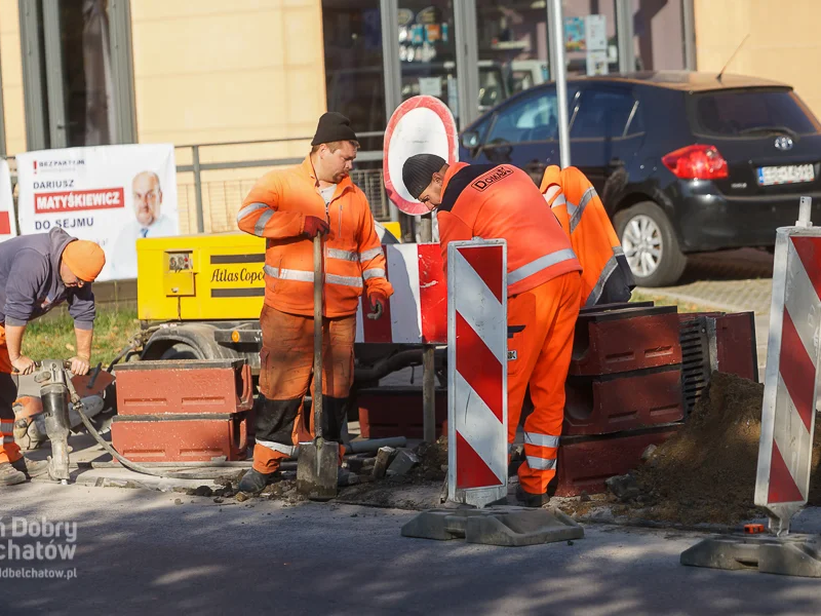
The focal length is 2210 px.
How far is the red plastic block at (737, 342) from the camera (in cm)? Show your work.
Edges: (734, 312), (739, 376)
Actual span ≈ 36.3 cm
Apparent span = √((739 − 734)² + (376 − 312)²) = 64 px
Distance from the camera = focal length × actual span / apparent span = 2210 × 36.3 / 64 = 1253.5 cm
